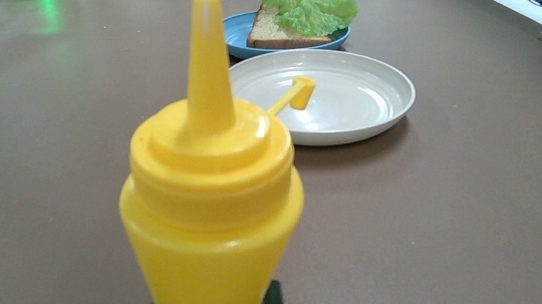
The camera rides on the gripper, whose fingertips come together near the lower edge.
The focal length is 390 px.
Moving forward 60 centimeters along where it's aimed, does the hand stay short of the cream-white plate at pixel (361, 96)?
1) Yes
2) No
2) No
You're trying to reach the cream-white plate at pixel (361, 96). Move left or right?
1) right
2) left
1) right
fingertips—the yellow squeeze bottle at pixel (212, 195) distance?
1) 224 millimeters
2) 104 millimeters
2) 104 millimeters
